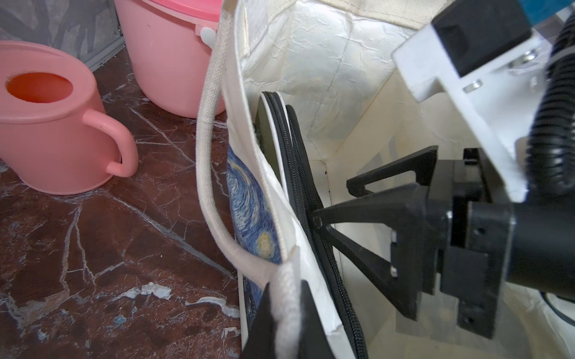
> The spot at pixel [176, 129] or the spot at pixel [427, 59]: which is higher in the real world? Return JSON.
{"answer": "spot at pixel [427, 59]"}
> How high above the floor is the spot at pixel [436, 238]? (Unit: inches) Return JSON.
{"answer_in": 9.4}
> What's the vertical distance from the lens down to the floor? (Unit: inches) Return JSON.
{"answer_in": 11.7}
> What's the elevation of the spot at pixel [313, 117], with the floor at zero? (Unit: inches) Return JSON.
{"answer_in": 4.8}
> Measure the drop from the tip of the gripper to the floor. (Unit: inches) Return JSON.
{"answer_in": 7.8}
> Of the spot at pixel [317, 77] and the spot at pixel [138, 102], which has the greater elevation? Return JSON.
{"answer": "spot at pixel [317, 77]"}
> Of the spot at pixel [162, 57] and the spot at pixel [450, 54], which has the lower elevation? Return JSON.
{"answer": "spot at pixel [162, 57]"}
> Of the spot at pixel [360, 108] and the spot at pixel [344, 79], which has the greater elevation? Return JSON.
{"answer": "spot at pixel [344, 79]"}
